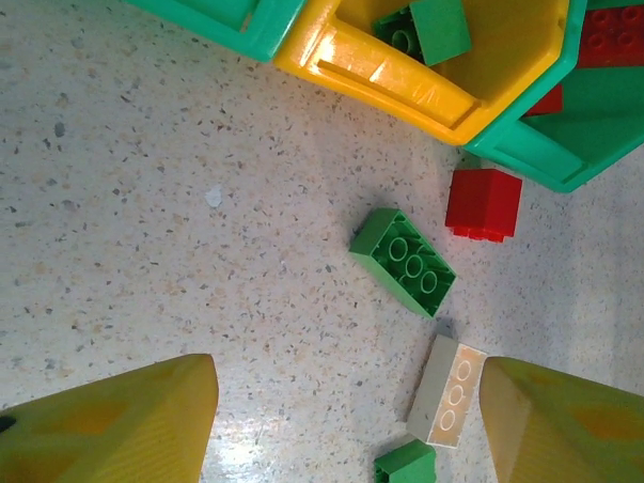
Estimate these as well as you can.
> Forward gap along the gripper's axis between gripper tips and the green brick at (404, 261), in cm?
13.1 centimeters
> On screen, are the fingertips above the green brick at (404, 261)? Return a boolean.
false
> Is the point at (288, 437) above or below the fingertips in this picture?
below
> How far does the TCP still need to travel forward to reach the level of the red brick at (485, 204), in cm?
16.6 centimeters
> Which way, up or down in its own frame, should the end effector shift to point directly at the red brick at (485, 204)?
down
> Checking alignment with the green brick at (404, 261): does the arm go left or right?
right
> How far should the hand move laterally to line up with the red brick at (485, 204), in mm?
84 millimeters to the right
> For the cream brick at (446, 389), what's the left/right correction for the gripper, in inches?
2.5 inches to the right
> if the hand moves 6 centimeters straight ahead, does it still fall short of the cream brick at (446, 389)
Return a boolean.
true
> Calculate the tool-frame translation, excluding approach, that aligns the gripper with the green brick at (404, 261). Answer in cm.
3.1 centimeters to the right; 5.0 centimeters down
